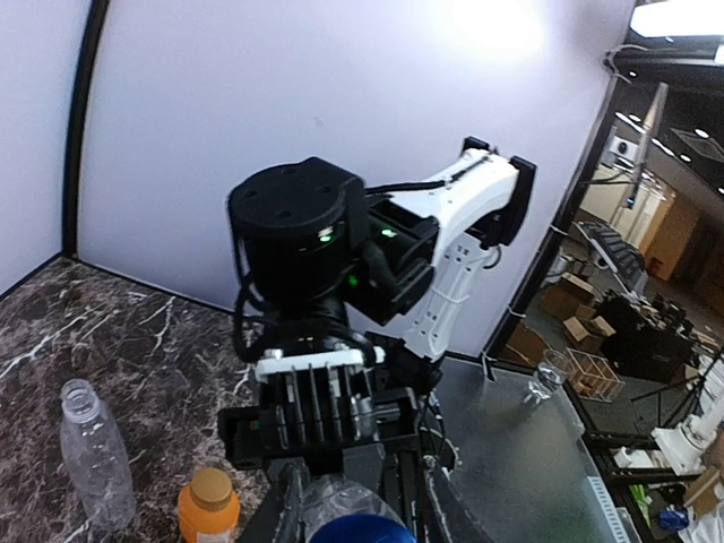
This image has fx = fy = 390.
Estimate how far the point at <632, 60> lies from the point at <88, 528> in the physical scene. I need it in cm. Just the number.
104.8
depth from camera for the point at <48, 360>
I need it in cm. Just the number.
46.0
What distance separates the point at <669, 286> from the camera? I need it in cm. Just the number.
374.5
